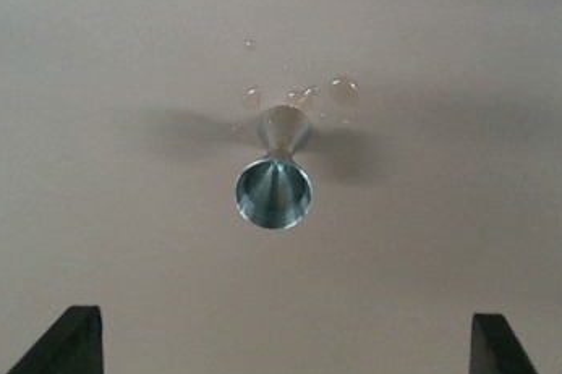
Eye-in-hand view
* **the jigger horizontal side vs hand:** left
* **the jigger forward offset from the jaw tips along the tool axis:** 9.6 inches
